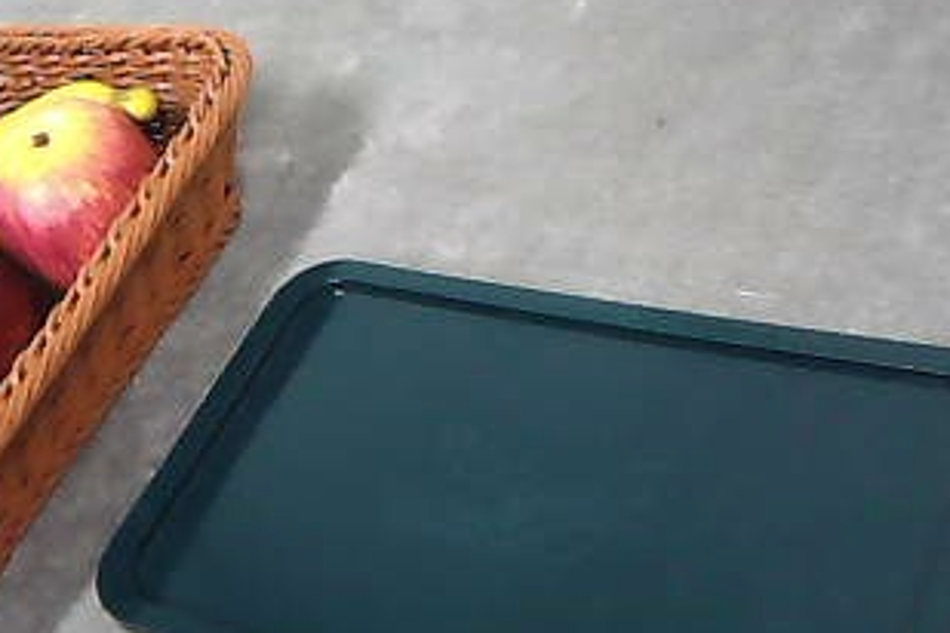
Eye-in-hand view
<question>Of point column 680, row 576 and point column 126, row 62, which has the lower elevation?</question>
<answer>Point column 680, row 576.</answer>
